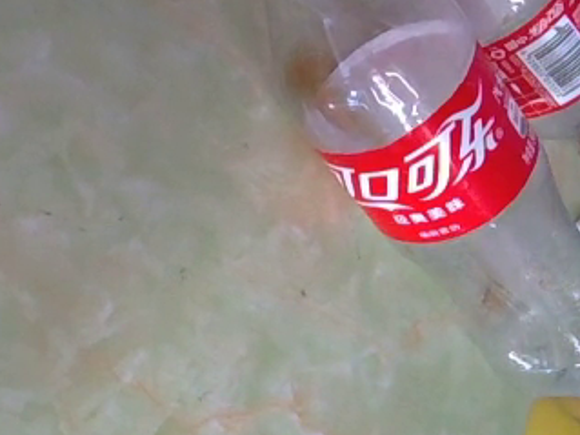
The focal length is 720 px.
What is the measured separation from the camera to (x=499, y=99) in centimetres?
22.7

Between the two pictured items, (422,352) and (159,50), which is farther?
(422,352)

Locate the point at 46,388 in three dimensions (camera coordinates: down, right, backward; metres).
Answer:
(0.049, -0.070, -0.201)

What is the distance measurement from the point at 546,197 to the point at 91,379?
0.159m

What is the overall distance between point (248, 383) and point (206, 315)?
0.101ft

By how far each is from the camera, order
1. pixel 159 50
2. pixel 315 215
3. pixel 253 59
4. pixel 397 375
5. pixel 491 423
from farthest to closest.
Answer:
pixel 491 423 → pixel 397 375 → pixel 315 215 → pixel 253 59 → pixel 159 50

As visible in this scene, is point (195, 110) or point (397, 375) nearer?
point (195, 110)

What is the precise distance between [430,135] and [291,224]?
0.064 metres

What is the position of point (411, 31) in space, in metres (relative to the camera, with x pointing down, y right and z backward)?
(-0.055, 0.035, -0.212)

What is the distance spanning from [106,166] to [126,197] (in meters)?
0.012

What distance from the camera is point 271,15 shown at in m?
0.219

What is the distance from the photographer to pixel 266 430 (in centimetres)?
25.8

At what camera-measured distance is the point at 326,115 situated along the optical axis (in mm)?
226

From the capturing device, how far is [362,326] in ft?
0.936

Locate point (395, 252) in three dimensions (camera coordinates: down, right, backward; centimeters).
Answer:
(1.3, 4.1, -29.5)

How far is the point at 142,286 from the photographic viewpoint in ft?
0.721

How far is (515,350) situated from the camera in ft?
0.967

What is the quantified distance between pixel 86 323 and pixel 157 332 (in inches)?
0.98

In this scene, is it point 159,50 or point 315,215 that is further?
point 315,215

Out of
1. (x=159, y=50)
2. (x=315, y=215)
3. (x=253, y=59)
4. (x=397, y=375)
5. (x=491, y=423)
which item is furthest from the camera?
(x=491, y=423)

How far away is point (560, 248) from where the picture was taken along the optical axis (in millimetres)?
264

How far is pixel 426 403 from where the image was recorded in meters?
0.314
